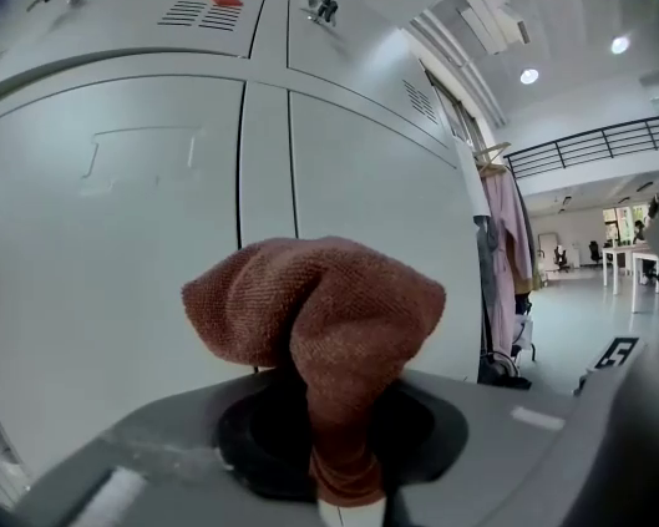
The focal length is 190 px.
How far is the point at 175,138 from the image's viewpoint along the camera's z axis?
2.60 inches

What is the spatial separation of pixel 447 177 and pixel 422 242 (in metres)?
0.126

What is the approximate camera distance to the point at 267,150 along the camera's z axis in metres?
0.091

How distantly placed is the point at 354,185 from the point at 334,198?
0.021 metres

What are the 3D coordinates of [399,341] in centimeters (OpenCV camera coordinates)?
(2.3, 2.6, 5.8)

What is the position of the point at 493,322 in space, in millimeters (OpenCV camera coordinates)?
(809, 288, 729)

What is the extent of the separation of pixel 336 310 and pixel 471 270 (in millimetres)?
254

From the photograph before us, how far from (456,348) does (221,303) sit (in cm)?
24.8

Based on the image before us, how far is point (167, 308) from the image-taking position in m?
0.064

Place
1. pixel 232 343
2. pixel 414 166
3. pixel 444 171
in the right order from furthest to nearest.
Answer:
pixel 444 171 → pixel 414 166 → pixel 232 343

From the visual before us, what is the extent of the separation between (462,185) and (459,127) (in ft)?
13.874

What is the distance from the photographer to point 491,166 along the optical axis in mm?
679

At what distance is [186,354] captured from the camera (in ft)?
0.216

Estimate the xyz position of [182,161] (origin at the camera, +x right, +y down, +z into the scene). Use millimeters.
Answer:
(-69, -48, 69)

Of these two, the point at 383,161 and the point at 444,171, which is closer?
the point at 383,161

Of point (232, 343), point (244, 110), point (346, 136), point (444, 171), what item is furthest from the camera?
point (444, 171)

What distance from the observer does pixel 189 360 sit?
0.217ft

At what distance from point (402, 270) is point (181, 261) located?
0.090 meters

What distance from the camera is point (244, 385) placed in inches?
2.54

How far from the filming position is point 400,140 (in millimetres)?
158

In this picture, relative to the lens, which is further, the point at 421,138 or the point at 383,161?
the point at 421,138

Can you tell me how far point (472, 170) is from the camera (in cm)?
70.2
